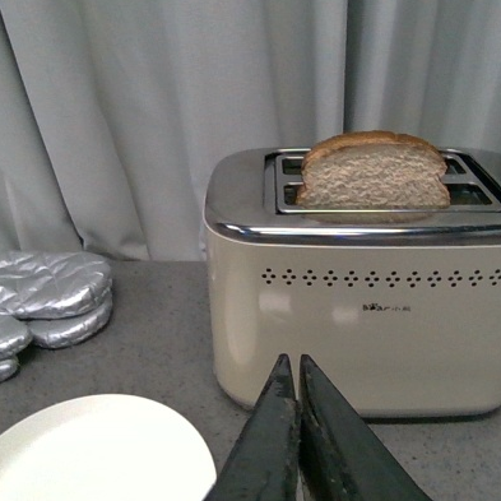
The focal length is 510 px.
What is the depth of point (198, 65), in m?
0.500
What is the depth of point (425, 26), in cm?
51.9
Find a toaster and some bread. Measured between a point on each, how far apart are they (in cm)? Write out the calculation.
Toaster: pixel (413, 305), depth ≈ 34.3 cm
Bread: pixel (376, 170), depth ≈ 33.5 cm
Difference in the image plane ≈ 9.4 cm
Depth difference = 34.3 - 33.5 = 0.8 cm
Total distance = √(difference in the image plane² + depth difference²) = √(9.4² + 0.8²) = 9.4 cm
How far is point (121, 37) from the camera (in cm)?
53.5
